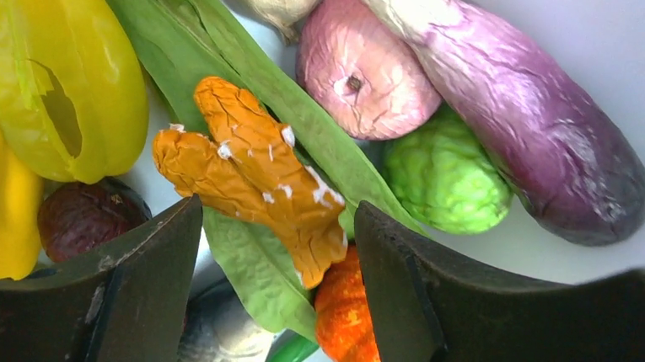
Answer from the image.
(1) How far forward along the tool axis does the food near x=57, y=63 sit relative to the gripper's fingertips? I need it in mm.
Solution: 36
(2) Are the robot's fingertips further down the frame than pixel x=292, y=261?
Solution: No.
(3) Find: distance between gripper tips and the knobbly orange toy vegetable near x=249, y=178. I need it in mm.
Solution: 20
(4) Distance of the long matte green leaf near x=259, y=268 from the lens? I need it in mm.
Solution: 180
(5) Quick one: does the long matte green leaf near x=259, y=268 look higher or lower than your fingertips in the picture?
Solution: Lower.
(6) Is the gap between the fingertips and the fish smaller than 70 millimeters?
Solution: No.
